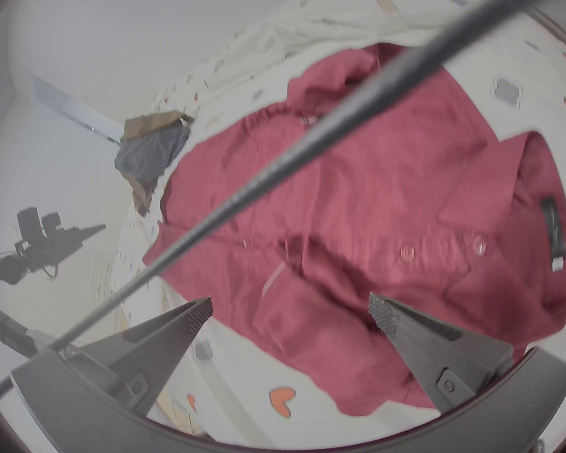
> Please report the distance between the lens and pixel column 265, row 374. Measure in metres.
Around 0.174 m.
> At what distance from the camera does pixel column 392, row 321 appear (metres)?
Its depth is about 0.068 m.
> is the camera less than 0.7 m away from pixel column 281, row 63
yes
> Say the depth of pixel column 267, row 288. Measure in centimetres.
Maybe 15.3 cm.
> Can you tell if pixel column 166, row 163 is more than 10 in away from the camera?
yes
